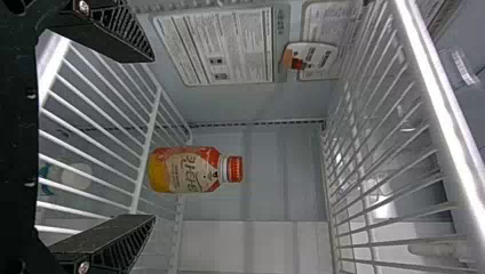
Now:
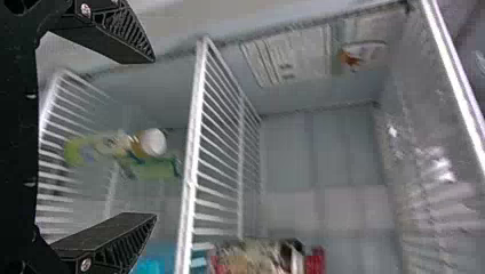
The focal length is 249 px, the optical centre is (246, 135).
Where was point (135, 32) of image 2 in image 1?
on the gripper
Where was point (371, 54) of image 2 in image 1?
[320, 59]
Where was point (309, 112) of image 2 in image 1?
[248, 127]
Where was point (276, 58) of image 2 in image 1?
[202, 47]
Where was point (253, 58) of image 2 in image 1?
[171, 42]
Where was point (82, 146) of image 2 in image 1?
out of view
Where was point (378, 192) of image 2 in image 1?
[316, 230]
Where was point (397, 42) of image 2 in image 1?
[350, 48]
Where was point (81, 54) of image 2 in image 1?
out of view
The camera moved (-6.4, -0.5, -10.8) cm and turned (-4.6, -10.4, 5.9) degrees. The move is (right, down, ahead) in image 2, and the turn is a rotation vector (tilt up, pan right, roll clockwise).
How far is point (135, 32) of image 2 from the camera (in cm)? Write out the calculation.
Match in image 1: it moves with the camera, so can't triangulate
Depth by eye ≈ 14.8 cm
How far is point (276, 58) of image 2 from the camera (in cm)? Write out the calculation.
Match in image 1: (202, 47)
Lens distortion: small
Corrected for the turn = (202, 47) rotated by (4.6, 10.4, -5.9) degrees = (237, 29)
Parallax in x = 237 − 276 = -39 px
Pixels from centre = 237 − 246 = -9 px
Depth = (focal length × move right − pixels from centre × move ahead) / parallax = (249 × (-6.4) − (-9) × (-10.8)) / (-39) = (-1593.6 − 97.2) / (-39) = -1690.8 / (-39) = 43.4 cm
